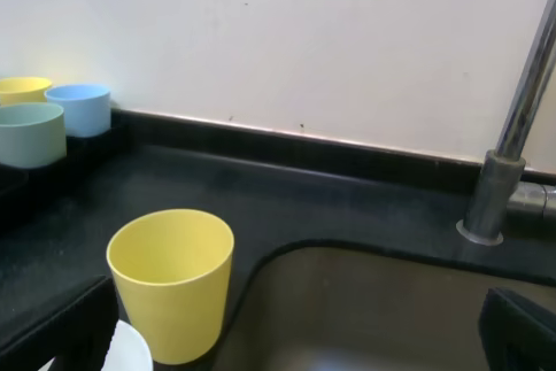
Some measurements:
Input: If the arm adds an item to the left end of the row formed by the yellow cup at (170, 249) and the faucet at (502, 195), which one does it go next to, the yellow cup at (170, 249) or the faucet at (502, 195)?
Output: the yellow cup
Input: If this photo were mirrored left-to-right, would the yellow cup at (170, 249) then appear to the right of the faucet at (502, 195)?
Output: yes
